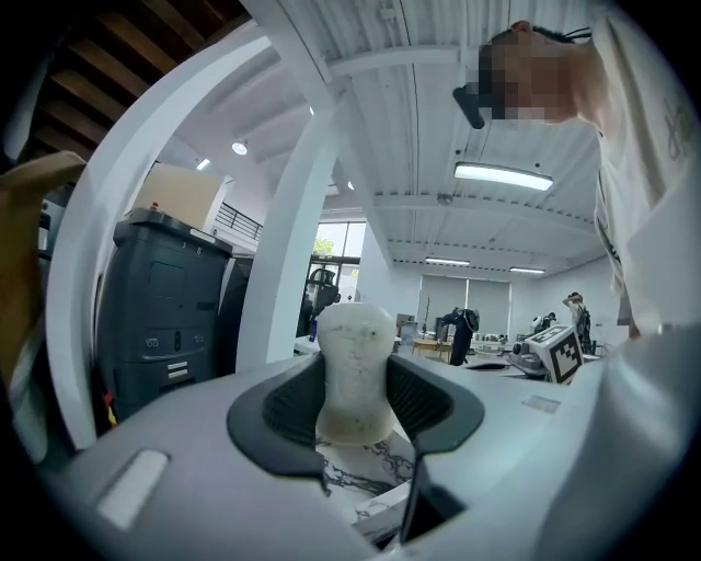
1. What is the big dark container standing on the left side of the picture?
A plastic wheelie bin
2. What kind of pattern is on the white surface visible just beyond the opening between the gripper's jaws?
It has a marble-like pattern of dark veins on white.
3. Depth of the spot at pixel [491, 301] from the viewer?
458 cm
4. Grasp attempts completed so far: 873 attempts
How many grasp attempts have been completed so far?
873 grasp attempts have been completed so far.
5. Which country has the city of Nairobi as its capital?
Nairobi is the capital of Kenya.
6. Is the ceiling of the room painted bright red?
No, the ceiling is mostly white.
